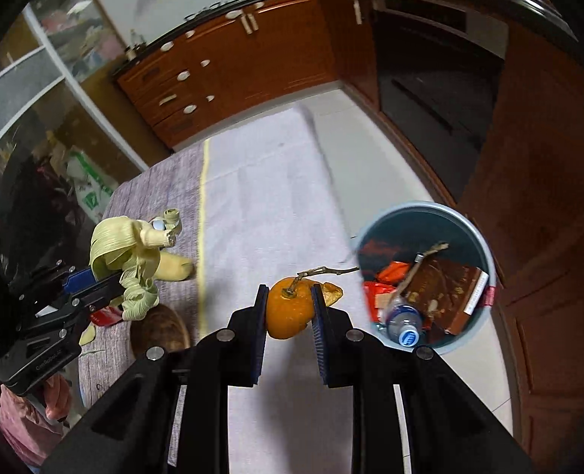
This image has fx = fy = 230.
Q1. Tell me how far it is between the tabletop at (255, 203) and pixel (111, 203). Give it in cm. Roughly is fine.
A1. Best guess: 48 cm.

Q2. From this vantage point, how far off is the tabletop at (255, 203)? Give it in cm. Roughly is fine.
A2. About 34 cm.

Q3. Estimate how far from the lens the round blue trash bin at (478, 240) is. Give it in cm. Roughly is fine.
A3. Depth: 27 cm.

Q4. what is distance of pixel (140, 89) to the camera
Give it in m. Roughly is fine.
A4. Somewhere near 0.94 m.

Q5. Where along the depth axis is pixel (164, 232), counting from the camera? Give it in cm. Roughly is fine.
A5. 14 cm.

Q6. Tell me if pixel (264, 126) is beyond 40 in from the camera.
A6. no

